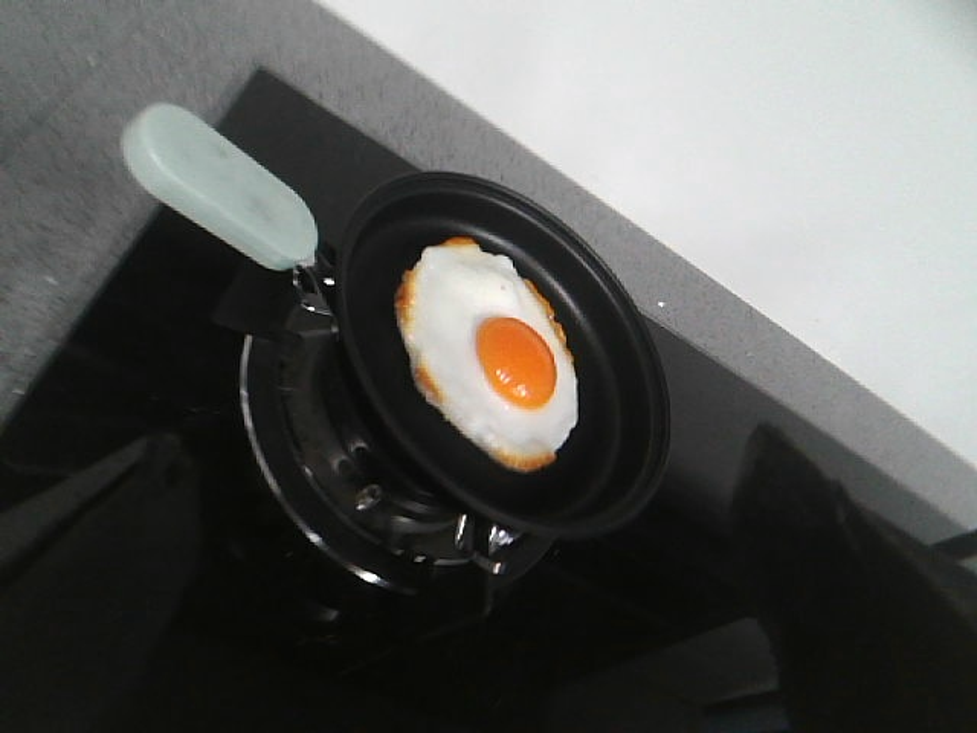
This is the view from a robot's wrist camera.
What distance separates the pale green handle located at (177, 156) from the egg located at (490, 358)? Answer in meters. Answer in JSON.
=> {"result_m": 0.143}
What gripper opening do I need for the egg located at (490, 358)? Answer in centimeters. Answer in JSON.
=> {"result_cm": 9.6}
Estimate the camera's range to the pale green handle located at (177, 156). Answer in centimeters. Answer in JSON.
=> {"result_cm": 21.3}
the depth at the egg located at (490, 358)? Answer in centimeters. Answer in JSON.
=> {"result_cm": 30.7}
